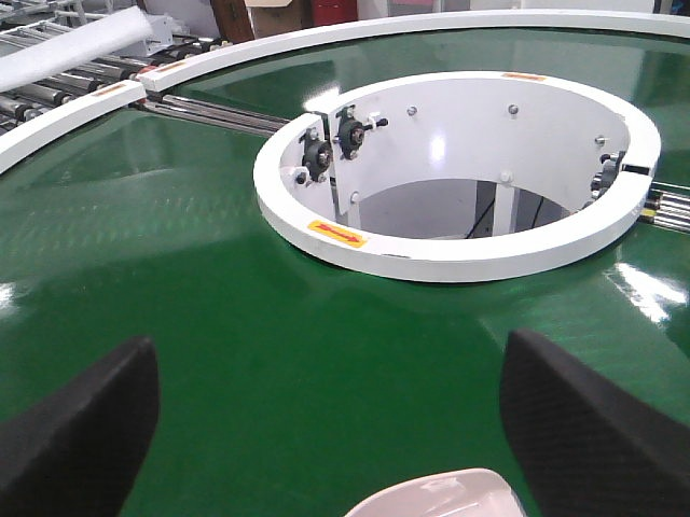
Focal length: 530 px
Taking depth into account, what's the distance between the spot at pixel (153,86) and the spot at pixel (576,46), in inches? 40.2 inches
Taking depth into account, what's the distance between the spot at pixel (295,99) and the spot at pixel (237,107), in inches? 5.1 inches
Taking depth into account, what's the distance between the spot at pixel (280,172) and the spot at pixel (392,59), in inches? 27.2 inches
